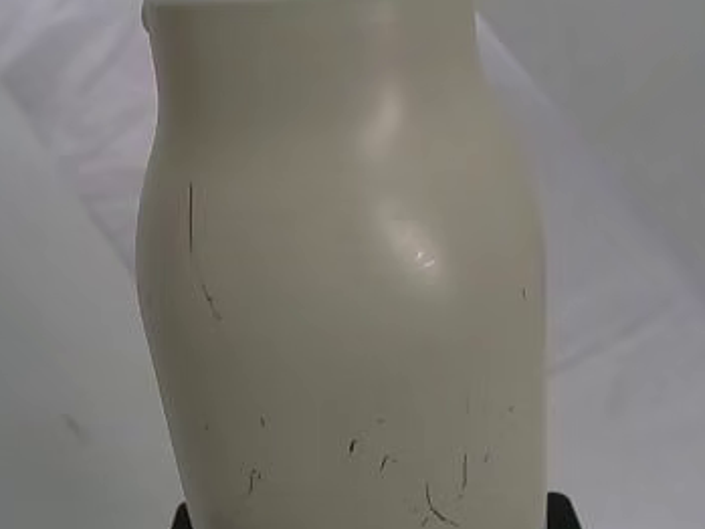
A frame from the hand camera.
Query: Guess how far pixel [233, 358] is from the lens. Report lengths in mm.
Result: Around 122 mm.
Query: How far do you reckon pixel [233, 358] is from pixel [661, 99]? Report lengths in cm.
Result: They're about 68.8 cm apart.
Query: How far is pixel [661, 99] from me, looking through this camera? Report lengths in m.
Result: That's 0.720 m.
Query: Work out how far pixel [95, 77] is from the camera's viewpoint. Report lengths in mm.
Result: Around 635 mm.
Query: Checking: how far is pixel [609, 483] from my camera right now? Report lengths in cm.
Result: 53.9 cm, roughly.
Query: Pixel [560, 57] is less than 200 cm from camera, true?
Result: yep
